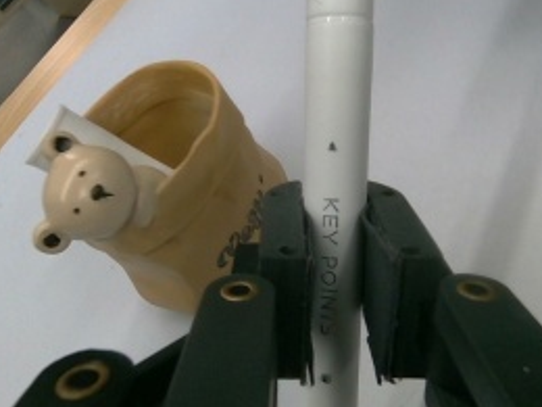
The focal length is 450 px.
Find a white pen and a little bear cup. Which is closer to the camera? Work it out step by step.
White pen: at (338, 140), depth: about 8.3 cm
Little bear cup: at (174, 188), depth: about 14.7 cm
Comparison: 8.3 < 14.7
Closer to the camera: white pen
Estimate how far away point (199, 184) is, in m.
0.153
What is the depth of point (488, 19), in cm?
23.6
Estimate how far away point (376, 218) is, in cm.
8.8
